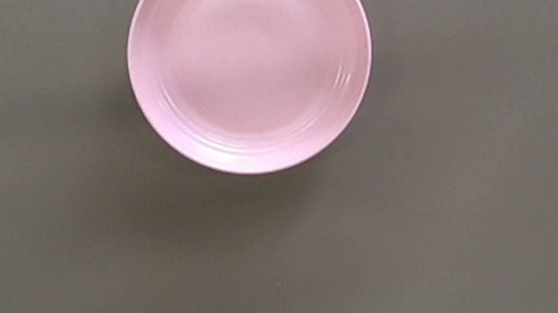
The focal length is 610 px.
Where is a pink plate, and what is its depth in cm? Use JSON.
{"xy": [250, 40], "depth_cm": 51.5}
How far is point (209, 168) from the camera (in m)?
0.548
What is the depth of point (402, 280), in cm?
59.3
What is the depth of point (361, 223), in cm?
57.3
